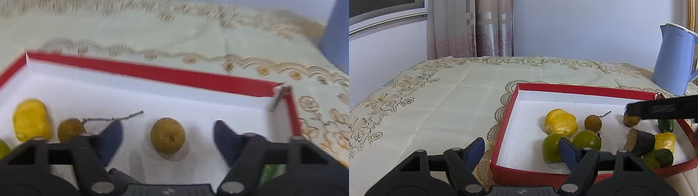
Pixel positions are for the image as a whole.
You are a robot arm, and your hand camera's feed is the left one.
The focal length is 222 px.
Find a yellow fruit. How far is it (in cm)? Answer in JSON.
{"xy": [31, 121], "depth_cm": 16.9}
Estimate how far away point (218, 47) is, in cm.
33.2
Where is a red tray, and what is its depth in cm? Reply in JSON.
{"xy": [145, 72], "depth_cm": 23.1}
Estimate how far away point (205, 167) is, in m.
0.170
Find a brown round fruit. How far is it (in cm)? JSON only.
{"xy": [167, 135], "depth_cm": 17.0}
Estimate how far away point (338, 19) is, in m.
0.306
